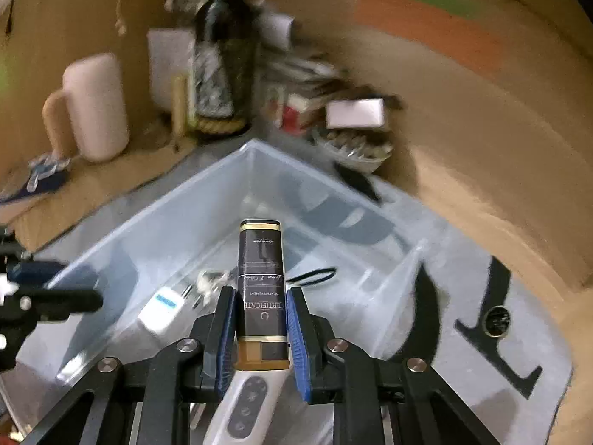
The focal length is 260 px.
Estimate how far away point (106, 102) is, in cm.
27.4
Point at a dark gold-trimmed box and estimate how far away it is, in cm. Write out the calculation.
Pixel: (259, 286)
Edge pixels: (238, 295), (285, 295)
Size in pixels = 285 - 238 = 47 px
Real size: about 2.1 cm
Depth = focal length * real size / size in pixels = 260 * 2.1 / 47 = 11.6 cm
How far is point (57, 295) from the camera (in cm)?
10.6
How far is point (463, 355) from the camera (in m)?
0.17
